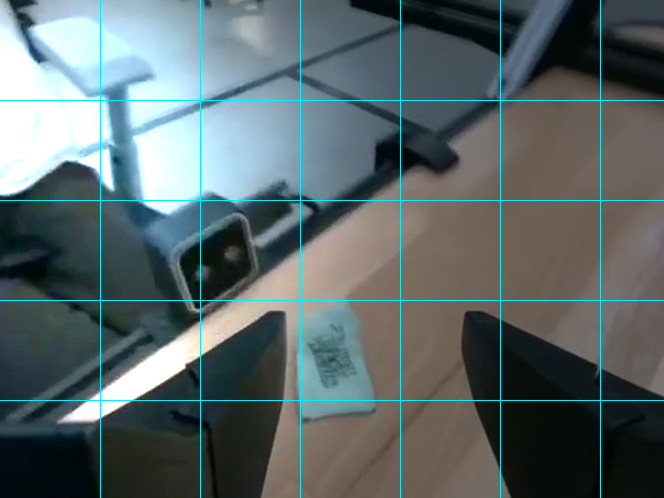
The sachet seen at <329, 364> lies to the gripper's left.
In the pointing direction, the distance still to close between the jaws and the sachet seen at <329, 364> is 8.6 centimeters.
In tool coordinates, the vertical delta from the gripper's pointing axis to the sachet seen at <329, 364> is 6.9 centimeters down.
